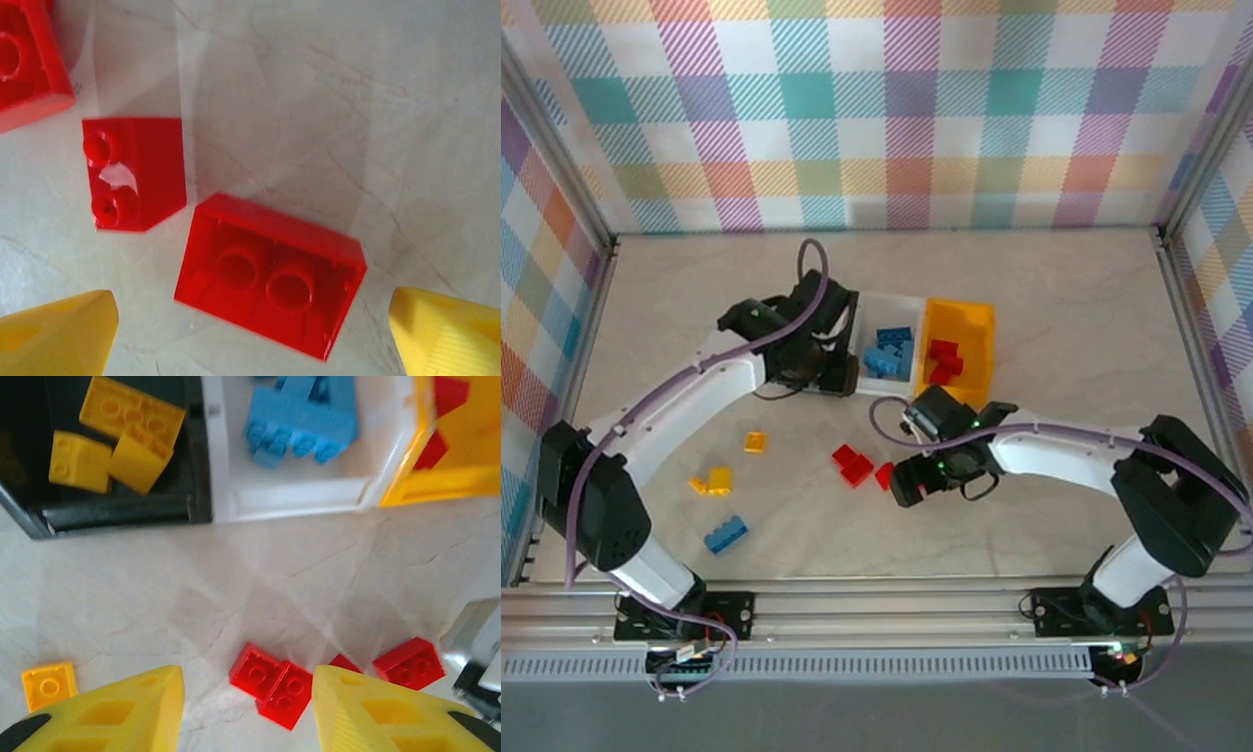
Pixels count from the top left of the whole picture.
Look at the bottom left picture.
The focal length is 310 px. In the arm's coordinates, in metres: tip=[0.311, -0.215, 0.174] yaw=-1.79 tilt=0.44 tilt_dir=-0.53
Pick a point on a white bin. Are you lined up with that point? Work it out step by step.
White bin: at (297, 497)
Spot straight below the gripper: (219, 602)
Gap right in the picture ≈ 0.051 m
Gap up in the picture ≈ 0.077 m
Picture right, in the arm's axes = (cos(yaw), sin(yaw)) = (cos(-1.79), sin(-1.79)) = (-0.217, -0.976)
Picture up, in the arm's axes = (-sin(yaw), cos(yaw)) = (0.976, -0.217)
Move = gap right × picture right + gap up × picture up = 0.051 × (-0.217, -0.976) + 0.077 × (0.976, -0.217) = (0.064, -0.066) m
Target = tip + move = (0.311, -0.215) + (0.064, -0.066) = (0.375, -0.281) m
Length of the move = √(0.064² + (-0.066)²) = 0.092 m
Lined up (within 0.02 m)? 0.092 ≥ 0.02, so no
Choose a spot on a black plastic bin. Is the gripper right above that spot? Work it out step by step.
Black plastic bin: at (117, 517)
Spot straight below the gripper: (219, 602)
Gap right in the picture ≈ -0.067 m
Gap up in the picture ≈ 0.064 m
Picture right, in the arm's axes = (cos(yaw), sin(yaw)) = (cos(-1.79), sin(-1.79)) = (-0.217, -0.976)
Picture up, in the arm's axes = (-sin(yaw), cos(yaw)) = (0.976, -0.217)
Move = gap right × picture right + gap up × picture up = -0.067 × (-0.217, -0.976) + 0.064 × (0.976, -0.217) = (0.077, 0.052) m
Target = tip + move = (0.311, -0.215) + (0.077, 0.052) = (0.388, -0.163) m
Length of the move = √(0.077² + 0.052²) = 0.093 m
Lined up (within 0.02 m)? 0.093 ≥ 0.02, so no
